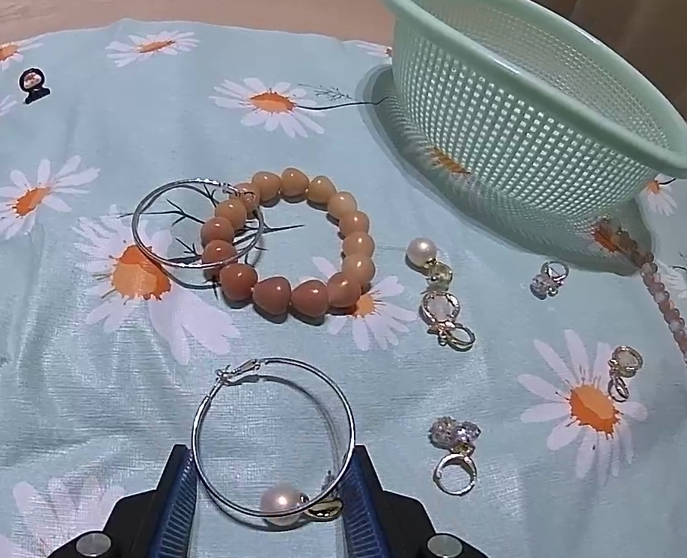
1. Is the small dark charm at (33, 84) nearer the camera than the pearl earring at (282, 501), or is it the reverse? Reply in plain English.
Checking the small dark charm at (33, 84) against the pearl earring at (282, 501), the one with less depth is the pearl earring.
2. Is the surface at (10, 172) nearer the camera than the surface at (310, 503), or is it the reverse? Reply in plain English.
Checking the surface at (10, 172) against the surface at (310, 503), the one with less depth is the surface at (310, 503).
3. Is the surface at (424, 358) nearer the camera than the surface at (436, 23), or is it the reverse? Reply in plain English.
Checking the surface at (424, 358) against the surface at (436, 23), the one with less depth is the surface at (424, 358).
4. Is the surface at (115, 82) nearer the camera than the surface at (113, 304), or is it the reverse? Reply in plain English.
Checking the surface at (115, 82) against the surface at (113, 304), the one with less depth is the surface at (113, 304).
5. distance camera the surface at (194, 204)
No need to be exact. Reply in plain English.
The camera sees the surface at (194, 204) at a depth of 17 centimeters.
